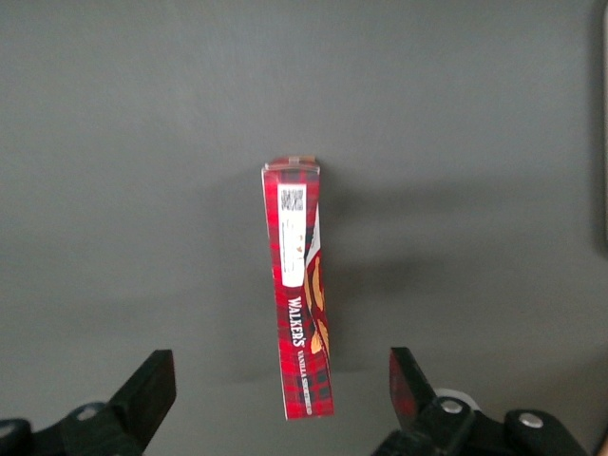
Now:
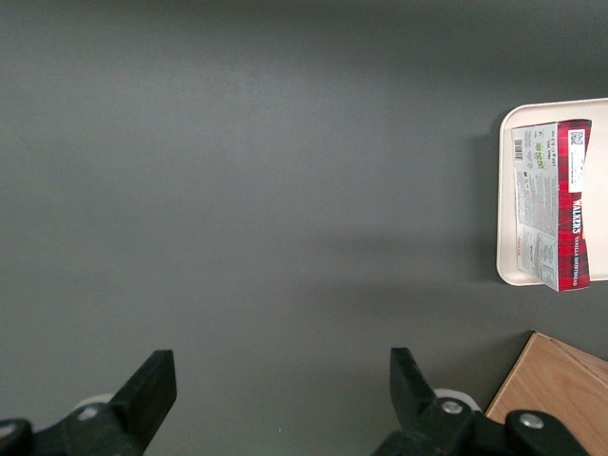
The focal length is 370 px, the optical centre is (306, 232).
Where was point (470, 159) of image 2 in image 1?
[558, 75]
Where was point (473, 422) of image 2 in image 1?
on the gripper
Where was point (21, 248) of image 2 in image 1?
out of view
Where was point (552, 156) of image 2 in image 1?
out of view
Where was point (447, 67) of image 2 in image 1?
out of view
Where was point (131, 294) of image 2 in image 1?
[71, 358]
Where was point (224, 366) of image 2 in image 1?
[224, 434]
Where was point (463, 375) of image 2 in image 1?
[566, 399]
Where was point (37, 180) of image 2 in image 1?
out of view
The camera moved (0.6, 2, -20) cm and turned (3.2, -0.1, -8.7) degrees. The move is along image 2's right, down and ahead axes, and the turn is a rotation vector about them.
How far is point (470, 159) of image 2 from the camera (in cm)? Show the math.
Match in image 1: (558, 75)
Lens distortion: small
Without the rotation = (558, 75) rotated by (-3.2, 0.1, 8.7) degrees = (573, 137)
Shift in x = 573 − 470 = 103 px
Pixels from centre = 573 − 306 = 267 px
Depth = (focal length × move right − pixels from centre × move ahead) / shift = (370 × 0.6 − 267 × (-20)) / 103 = (222 − (-5340)) / 103 = 5562 / 103 = 54.0 cm
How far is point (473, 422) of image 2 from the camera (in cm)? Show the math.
Match in image 1: it moves with the camera, so can't triangulate
Depth ≈ 9.8 cm
